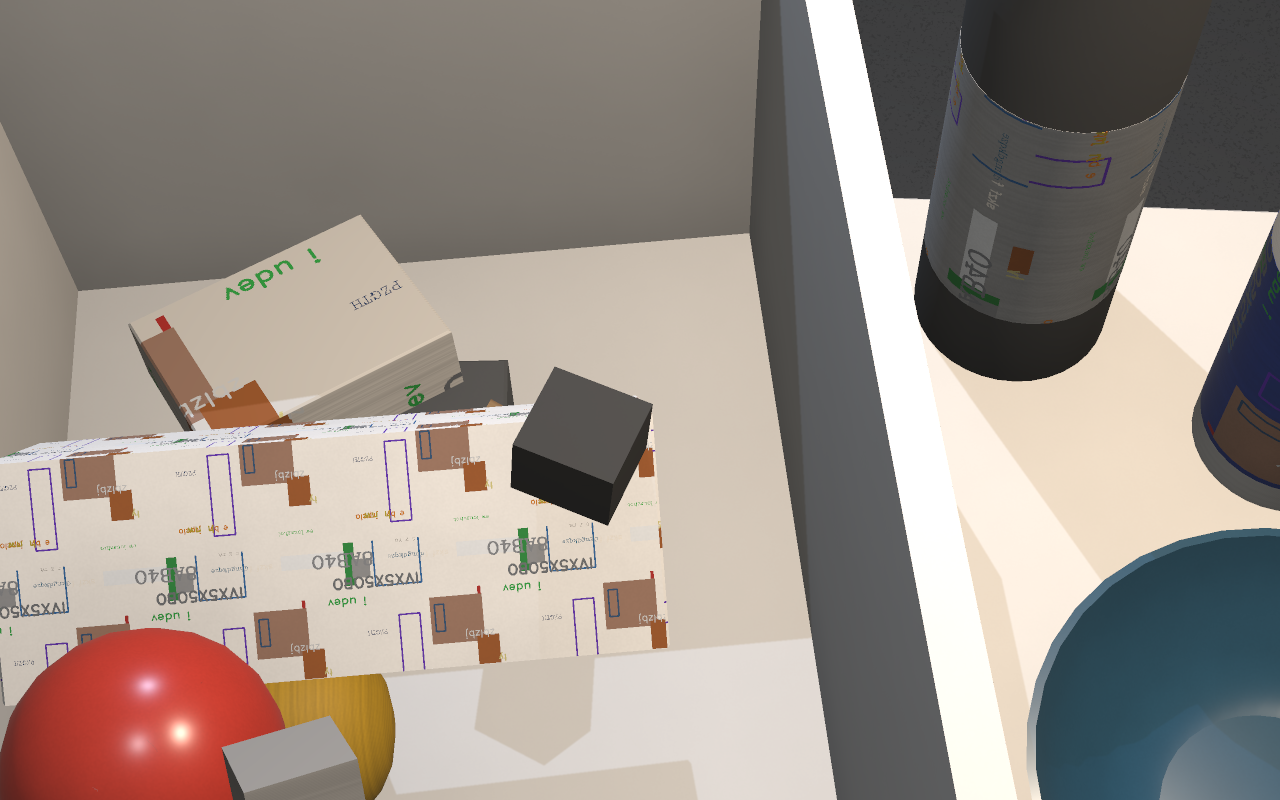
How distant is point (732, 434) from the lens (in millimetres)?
735

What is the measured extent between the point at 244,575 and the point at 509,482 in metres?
0.081

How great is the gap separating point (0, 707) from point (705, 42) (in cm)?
33.1

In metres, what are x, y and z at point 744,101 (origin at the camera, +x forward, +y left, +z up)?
(0.716, -0.039, 0.111)

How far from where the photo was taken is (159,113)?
69.1 centimetres

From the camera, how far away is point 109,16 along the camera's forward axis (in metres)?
0.648

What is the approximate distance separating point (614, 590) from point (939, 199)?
0.221m

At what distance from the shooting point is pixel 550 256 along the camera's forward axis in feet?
2.564

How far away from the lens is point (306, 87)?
68.7 centimetres

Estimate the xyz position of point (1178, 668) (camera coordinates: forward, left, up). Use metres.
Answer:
(0.672, -0.188, -0.094)

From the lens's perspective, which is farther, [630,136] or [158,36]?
[630,136]

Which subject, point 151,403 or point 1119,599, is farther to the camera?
point 151,403

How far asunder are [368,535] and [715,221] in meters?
0.268

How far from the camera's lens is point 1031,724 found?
625mm

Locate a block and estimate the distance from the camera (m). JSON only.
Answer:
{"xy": [580, 445], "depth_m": 0.534}

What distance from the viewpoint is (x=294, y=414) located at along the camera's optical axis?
25.57 inches

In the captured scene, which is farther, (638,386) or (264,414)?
(638,386)

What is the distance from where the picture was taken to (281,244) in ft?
2.503
